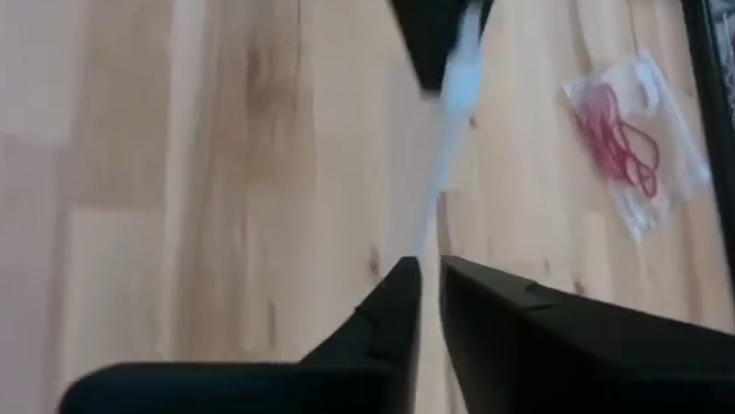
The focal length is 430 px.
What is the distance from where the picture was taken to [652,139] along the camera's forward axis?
0.414 meters

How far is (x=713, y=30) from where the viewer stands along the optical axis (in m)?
0.460

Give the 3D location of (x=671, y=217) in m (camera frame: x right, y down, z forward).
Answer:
(0.307, 0.011, 0.413)

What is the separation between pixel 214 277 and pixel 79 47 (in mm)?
147

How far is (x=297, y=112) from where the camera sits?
0.922 ft

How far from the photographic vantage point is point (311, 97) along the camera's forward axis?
28.7 cm

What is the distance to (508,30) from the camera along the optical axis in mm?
365

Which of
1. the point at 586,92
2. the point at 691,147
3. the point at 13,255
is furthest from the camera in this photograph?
the point at 691,147

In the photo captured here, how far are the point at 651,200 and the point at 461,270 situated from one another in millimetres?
404

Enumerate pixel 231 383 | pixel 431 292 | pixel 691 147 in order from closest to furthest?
pixel 231 383
pixel 431 292
pixel 691 147

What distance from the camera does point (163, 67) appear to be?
0.834 ft

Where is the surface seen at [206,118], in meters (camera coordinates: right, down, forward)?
(-0.096, -0.053, 0.259)

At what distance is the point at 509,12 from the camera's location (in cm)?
36.9

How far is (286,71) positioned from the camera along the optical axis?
0.282 metres

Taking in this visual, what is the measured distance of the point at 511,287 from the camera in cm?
8.0

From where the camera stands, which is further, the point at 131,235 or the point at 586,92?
the point at 586,92

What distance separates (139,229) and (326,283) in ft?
0.362

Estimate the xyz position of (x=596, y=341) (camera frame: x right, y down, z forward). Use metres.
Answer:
(0.028, 0.017, 0.051)

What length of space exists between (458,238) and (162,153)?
0.204 m

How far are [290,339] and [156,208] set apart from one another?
0.108 metres

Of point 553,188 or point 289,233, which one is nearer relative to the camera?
point 289,233

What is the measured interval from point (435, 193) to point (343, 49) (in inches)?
4.82

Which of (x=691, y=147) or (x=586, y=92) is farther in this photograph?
(x=691, y=147)
